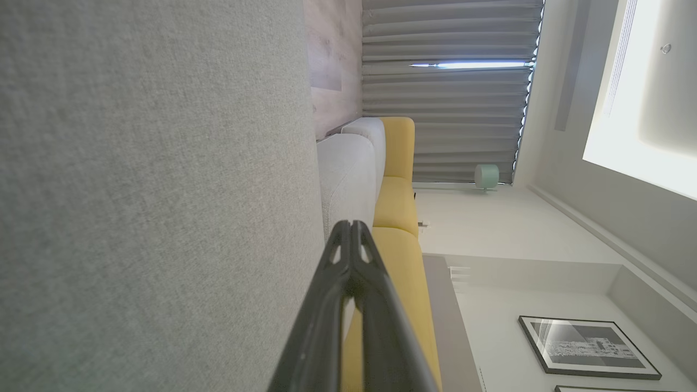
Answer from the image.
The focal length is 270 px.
If I drew a straight line from pixel <548, 66> to pixel <497, 346>, how long would it be in meters? Roughly is fine. Digits only. Answer: 3.2
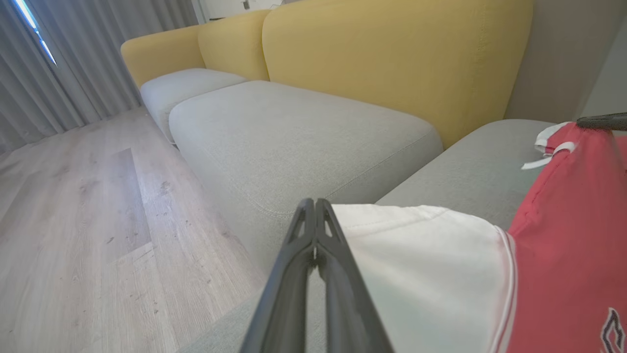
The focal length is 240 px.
If I drew a straight line from pixel <99, 76> to pixel <86, 42>, how long would it be in meters? Roughly is fine. Digits only. Answer: 0.3
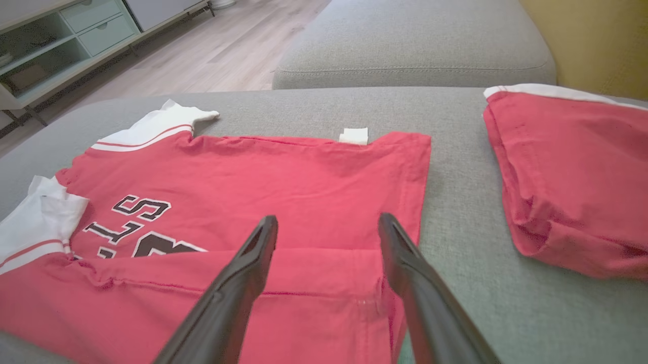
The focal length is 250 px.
If I drew a straight line from pixel <250, 347> to pixel <258, 21>, how long would it be in meters? Roughly is fine. Digits only. Answer: 2.6
